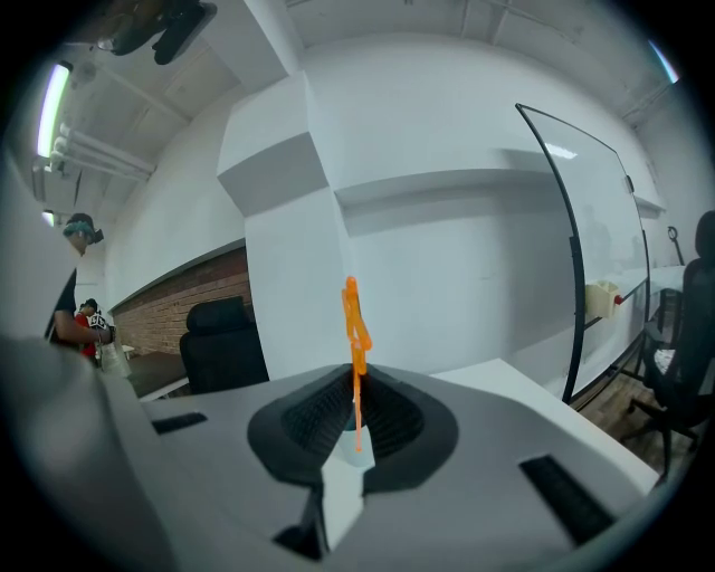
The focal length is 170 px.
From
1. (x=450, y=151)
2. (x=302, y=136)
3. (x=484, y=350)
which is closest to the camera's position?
(x=302, y=136)

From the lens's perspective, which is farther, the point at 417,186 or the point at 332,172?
the point at 417,186

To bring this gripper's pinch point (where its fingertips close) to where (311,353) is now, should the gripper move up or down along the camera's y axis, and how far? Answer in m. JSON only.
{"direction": "down", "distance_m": 0.204}

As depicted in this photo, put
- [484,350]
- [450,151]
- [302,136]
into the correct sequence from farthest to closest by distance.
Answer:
[484,350] > [450,151] > [302,136]

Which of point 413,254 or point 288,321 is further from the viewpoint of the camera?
point 413,254

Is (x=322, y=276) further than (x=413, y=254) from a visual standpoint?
No

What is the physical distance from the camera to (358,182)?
22.55 inches

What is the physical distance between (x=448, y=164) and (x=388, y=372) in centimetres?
73.9

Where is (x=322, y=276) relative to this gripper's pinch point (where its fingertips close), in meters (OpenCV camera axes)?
(-0.114, -0.078, 0.464)

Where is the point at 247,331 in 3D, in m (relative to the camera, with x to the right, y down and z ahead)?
(-0.509, 0.221, 0.686)

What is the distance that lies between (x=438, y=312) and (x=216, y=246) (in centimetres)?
113.7

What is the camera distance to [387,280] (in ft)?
2.351

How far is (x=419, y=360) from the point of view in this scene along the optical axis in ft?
2.294

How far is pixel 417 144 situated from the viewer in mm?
539

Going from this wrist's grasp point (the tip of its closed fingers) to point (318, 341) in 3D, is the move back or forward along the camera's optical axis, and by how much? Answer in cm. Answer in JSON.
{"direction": "forward", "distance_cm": 46.9}

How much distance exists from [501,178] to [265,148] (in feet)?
3.180

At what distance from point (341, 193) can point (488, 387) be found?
0.824 m

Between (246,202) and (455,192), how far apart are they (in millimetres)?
910

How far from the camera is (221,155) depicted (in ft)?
1.550

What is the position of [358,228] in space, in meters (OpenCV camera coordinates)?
(0.003, -0.247, 0.732)

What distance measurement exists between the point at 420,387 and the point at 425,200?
2.589 ft

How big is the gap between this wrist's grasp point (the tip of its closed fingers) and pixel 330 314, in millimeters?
472

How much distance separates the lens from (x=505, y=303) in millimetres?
630

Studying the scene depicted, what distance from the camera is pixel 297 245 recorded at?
0.584 meters

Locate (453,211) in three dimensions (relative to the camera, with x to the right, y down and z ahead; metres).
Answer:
(0.428, -0.322, 0.663)

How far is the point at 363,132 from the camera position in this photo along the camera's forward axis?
0.570m

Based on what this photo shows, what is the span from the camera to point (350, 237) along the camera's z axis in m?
0.738
